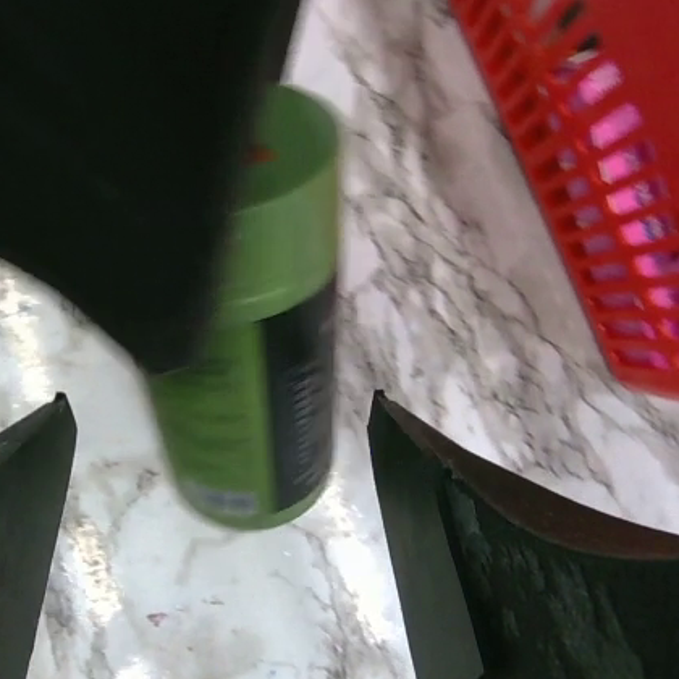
side-to-side offset of the bottle at [246, 417] from fingertips
[mm] Reply in plain English. It's 6 millimeters to the right.
side-to-side offset of the basket at [616, 47] from fingertips
[mm] Reply in plain English. It's 144 millimeters to the right.
fingertips to the basket at [616, 47], forward component along the approach axis only? [mm] Reply in plain English. 147 millimeters forward.
